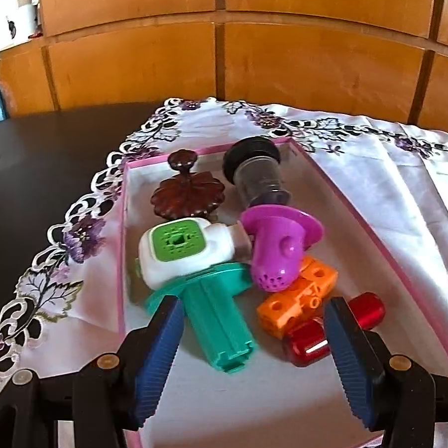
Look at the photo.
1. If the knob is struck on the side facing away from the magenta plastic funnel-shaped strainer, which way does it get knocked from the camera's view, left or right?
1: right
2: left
1
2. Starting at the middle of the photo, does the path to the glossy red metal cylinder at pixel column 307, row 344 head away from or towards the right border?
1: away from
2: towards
2
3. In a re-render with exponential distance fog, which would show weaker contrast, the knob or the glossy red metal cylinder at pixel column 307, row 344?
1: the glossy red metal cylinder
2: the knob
2
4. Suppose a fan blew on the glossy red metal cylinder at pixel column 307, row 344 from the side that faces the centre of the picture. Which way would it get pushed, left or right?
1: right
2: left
1
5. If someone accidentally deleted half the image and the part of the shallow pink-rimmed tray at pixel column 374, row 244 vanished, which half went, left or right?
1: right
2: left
1
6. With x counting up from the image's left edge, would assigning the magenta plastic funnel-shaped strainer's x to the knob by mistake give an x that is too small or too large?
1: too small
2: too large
2
